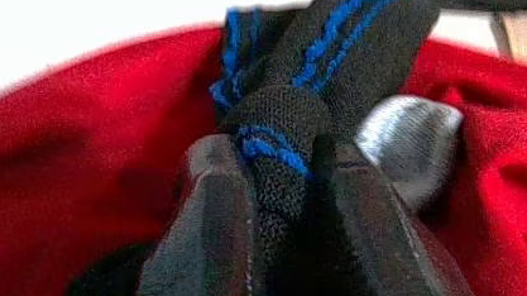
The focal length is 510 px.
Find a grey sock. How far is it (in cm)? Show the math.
Pixel: (407, 147)
Edge pixels: (383, 101), (448, 176)
Span in the image = sqrt((448 - 383)^2 + (176 - 101)^2) = 99 px
Physical span ≈ 2.2 cm
Depth = focal length * physical span / span in the image = 510 * 2.2 / 99 = 11.3 cm
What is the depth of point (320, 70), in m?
0.111
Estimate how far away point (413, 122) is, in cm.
11.0
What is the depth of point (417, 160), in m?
0.106
